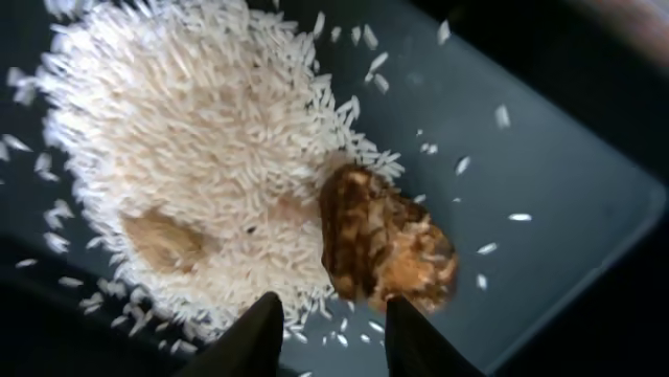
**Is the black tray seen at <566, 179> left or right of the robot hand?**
right

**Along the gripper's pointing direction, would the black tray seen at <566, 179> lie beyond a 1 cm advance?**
yes

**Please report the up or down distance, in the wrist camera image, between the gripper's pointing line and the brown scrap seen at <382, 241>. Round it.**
up: 2 cm

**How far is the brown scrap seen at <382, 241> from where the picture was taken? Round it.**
9 cm

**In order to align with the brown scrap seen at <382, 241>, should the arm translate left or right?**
right

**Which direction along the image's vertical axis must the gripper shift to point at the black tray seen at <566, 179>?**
up

